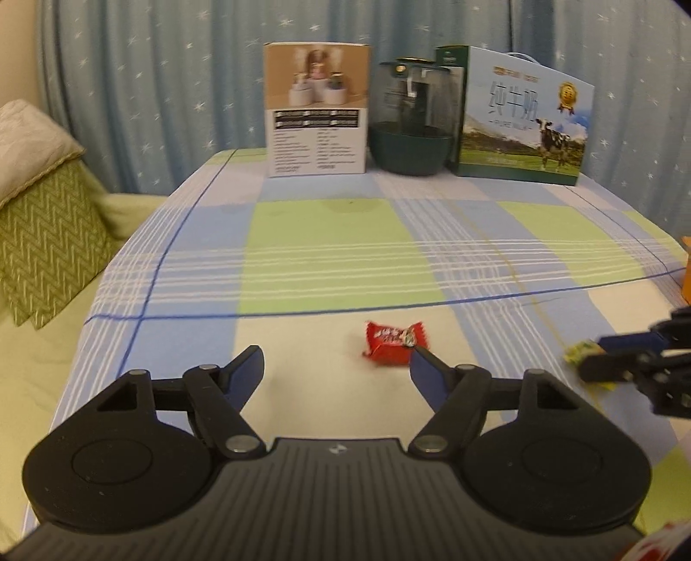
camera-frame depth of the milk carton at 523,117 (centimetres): 39.4
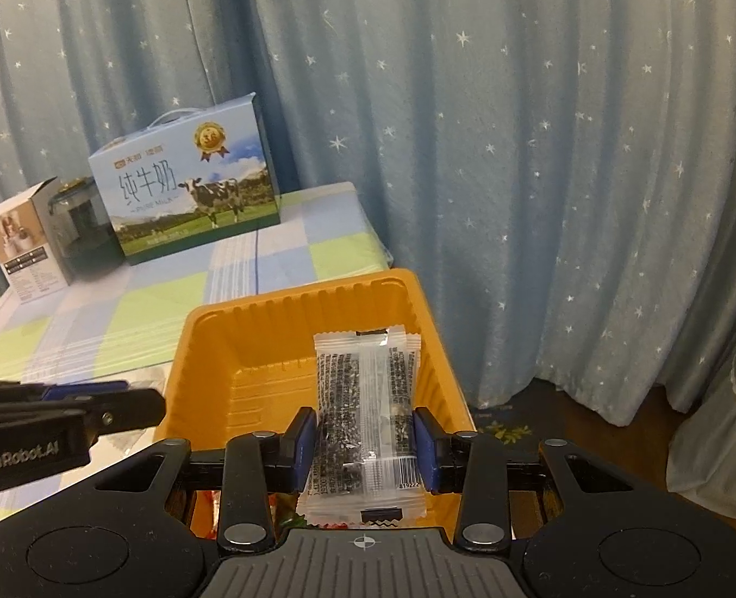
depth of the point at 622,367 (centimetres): 94.8
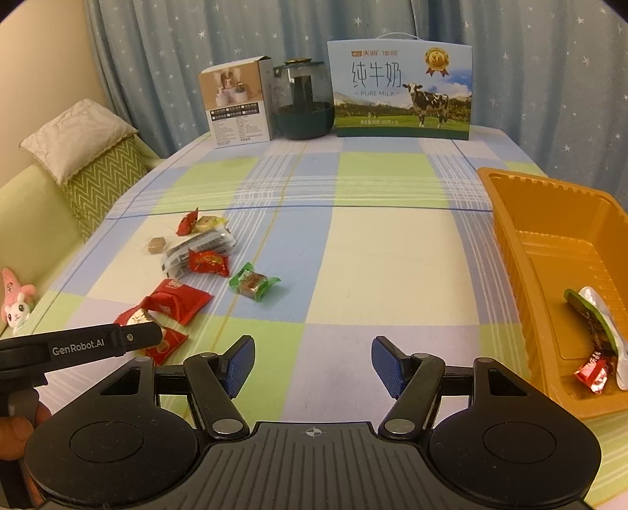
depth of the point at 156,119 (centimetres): 113.2
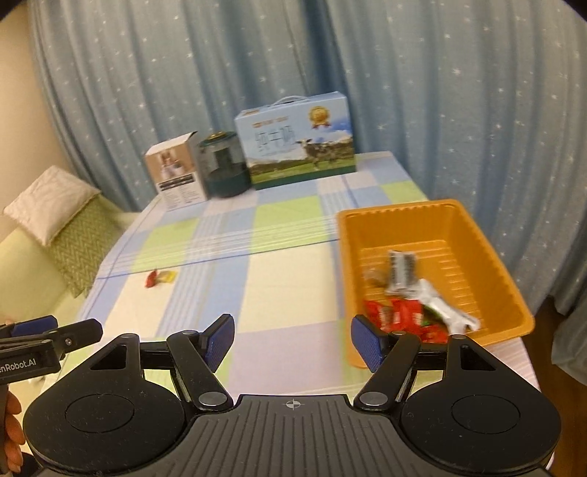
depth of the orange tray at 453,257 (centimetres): 39.6
